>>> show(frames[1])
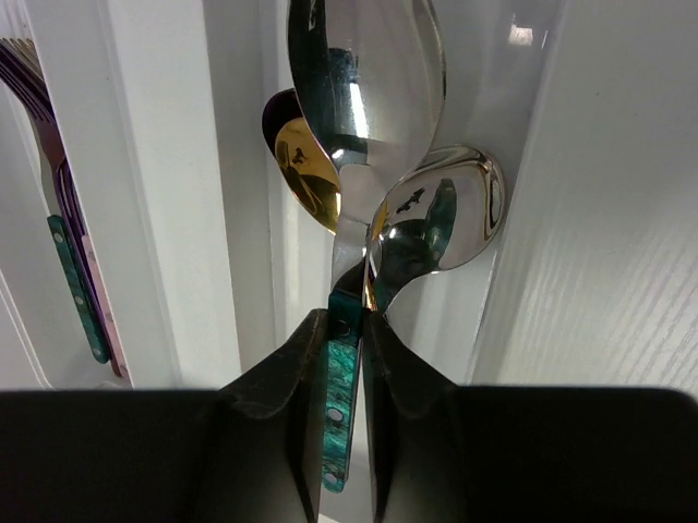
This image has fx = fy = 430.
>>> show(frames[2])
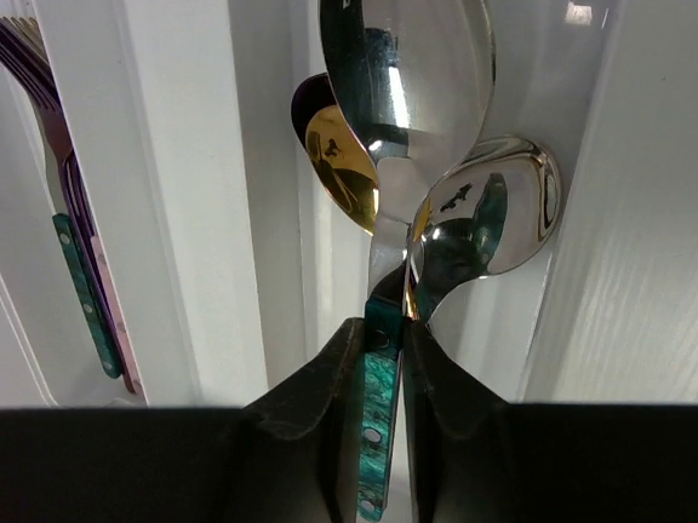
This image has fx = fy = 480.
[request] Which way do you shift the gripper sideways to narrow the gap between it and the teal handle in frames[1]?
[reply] Left.
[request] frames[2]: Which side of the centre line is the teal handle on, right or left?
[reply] Left.
